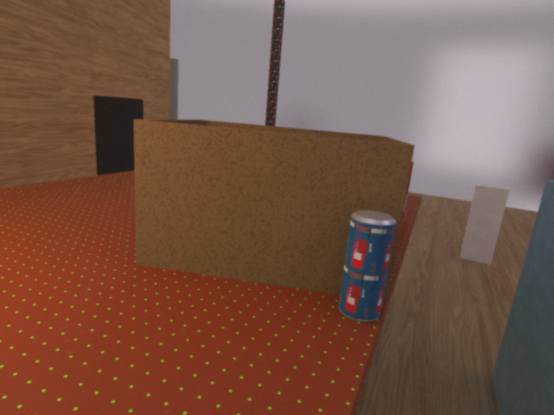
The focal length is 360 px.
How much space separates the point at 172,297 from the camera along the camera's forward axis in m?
0.467

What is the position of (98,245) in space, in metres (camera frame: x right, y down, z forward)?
(-0.308, 0.065, 0.614)

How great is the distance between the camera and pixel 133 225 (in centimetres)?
72.5

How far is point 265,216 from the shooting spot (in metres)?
0.501

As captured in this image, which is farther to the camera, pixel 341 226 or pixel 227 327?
pixel 341 226

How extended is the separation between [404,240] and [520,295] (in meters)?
0.695

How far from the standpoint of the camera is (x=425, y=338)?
5.045 feet

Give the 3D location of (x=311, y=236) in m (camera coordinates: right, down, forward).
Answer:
(0.048, 0.041, 0.498)

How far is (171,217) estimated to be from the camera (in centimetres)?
52.4

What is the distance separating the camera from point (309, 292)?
1.673 feet

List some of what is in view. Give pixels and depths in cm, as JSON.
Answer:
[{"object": "can", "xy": [366, 265], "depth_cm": 42.4}]

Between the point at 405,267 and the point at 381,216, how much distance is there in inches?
79.78

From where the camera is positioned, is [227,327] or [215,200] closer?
[227,327]

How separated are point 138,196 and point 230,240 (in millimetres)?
150

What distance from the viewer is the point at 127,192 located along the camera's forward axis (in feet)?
3.239

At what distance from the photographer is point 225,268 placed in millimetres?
530

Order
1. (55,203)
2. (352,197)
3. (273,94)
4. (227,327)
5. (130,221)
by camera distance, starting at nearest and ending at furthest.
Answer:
(227,327) < (352,197) < (130,221) < (55,203) < (273,94)

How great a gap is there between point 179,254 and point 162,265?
35 millimetres
